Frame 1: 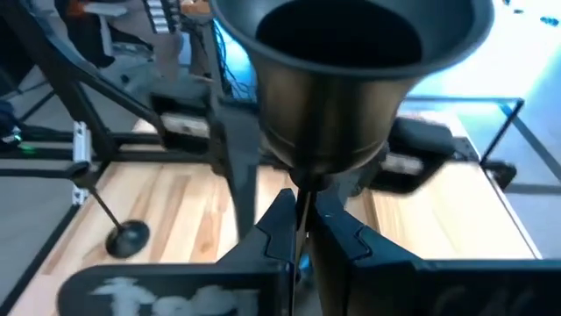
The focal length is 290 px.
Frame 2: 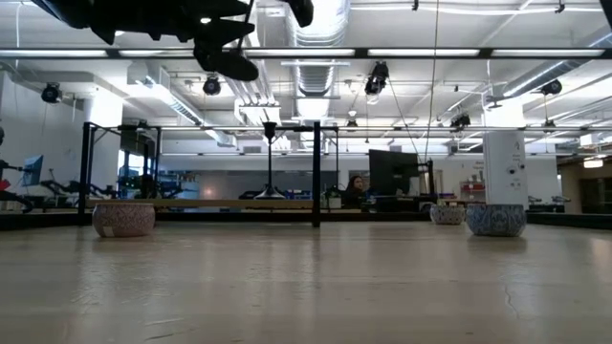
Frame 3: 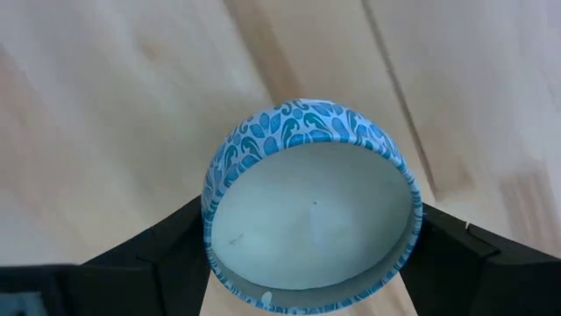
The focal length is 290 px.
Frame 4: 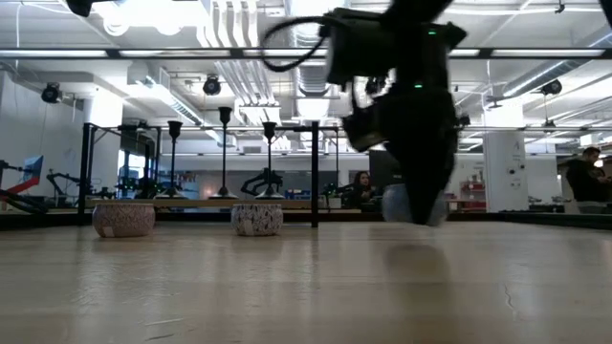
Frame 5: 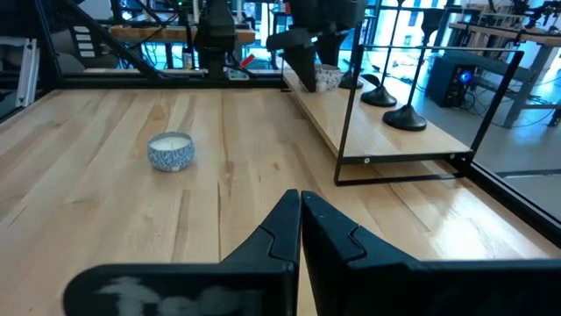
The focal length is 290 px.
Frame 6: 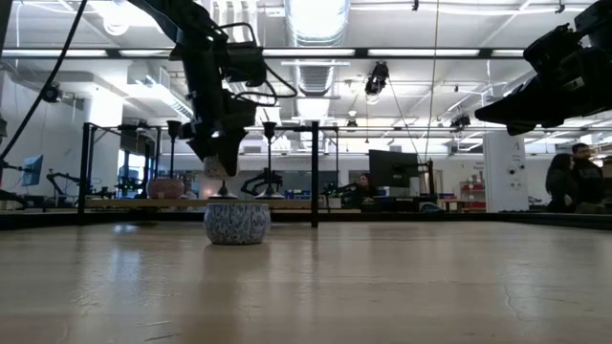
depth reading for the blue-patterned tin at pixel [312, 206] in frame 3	85 millimetres
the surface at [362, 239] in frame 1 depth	67 millimetres
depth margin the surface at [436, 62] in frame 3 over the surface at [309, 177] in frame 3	24 millimetres
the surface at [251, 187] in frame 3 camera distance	81 millimetres
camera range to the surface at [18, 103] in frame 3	126 millimetres
